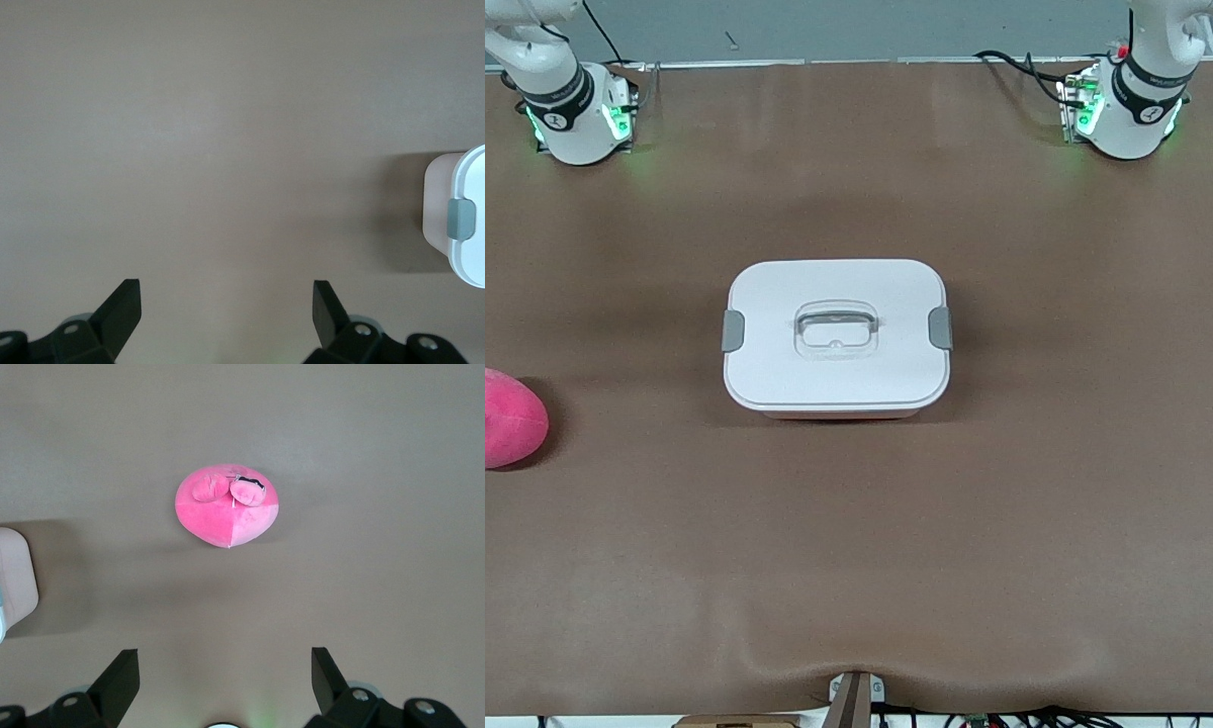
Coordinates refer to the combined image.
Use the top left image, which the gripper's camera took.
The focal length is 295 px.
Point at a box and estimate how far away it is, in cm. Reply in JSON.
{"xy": [463, 219], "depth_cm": 45.3}
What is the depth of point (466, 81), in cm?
57.9
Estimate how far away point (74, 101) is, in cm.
62.1
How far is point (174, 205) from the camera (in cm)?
63.5
